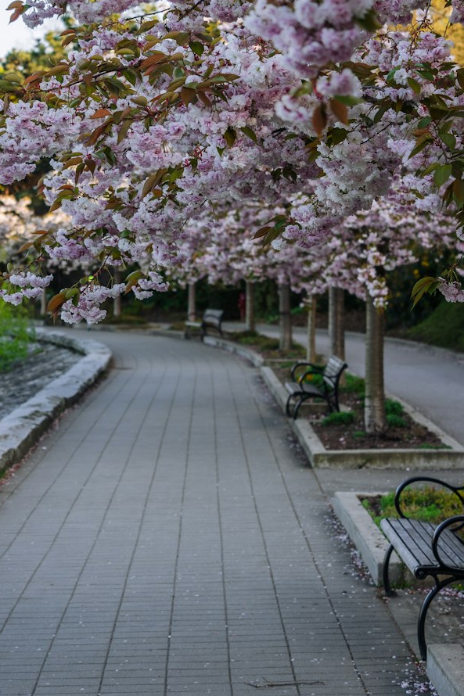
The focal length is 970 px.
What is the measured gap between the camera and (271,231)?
4.49 m

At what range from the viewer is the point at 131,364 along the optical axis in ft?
67.5

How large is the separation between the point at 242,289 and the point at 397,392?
59.2 feet

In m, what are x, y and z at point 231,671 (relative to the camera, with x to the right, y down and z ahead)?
(0.00, 1.69, 5.25)

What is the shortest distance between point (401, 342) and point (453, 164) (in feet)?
72.0

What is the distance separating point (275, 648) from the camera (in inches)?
218

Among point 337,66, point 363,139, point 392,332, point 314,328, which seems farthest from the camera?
point 392,332

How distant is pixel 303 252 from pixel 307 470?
510cm

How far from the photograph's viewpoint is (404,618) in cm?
592

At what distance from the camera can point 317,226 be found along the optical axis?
502 cm

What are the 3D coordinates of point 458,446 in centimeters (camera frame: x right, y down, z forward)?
(235, 102, 1017)

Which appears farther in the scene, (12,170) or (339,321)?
(339,321)

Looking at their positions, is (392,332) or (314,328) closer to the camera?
(314,328)

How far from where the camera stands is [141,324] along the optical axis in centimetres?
3224

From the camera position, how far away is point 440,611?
5.97 m

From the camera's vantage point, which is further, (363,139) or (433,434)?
(433,434)

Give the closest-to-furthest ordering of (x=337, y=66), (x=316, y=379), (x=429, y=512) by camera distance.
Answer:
(x=337, y=66) < (x=429, y=512) < (x=316, y=379)

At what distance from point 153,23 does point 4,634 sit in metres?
3.52

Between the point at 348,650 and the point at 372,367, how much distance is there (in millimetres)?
5450

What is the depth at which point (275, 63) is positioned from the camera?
147 inches

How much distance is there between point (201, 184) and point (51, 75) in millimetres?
845

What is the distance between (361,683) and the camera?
200 inches

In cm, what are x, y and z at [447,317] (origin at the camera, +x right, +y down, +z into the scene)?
(542, -79, 2444)
